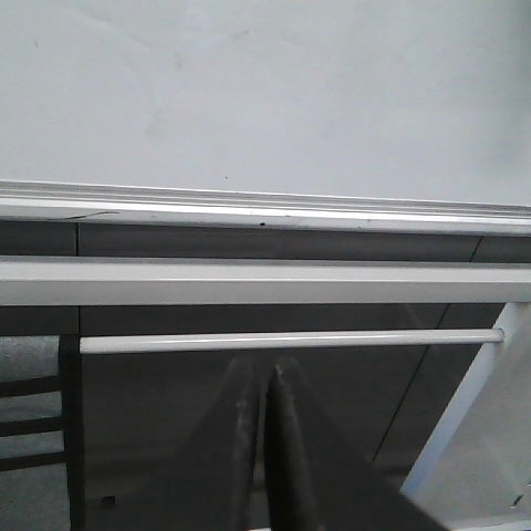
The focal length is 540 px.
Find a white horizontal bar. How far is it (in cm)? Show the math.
Position in the image: (287, 342)
Endpoints: (80, 346), (503, 334)
Size in pixels = √((503 − 80)² + (346 − 334)²) = 423 px
Real size ≈ 29.1 cm
Depth = focal length × real size / size in pixels = 540 × 29.1 / 423 = 37.1 cm
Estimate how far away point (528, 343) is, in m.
0.406
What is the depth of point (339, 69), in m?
0.249
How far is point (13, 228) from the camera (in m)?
0.271
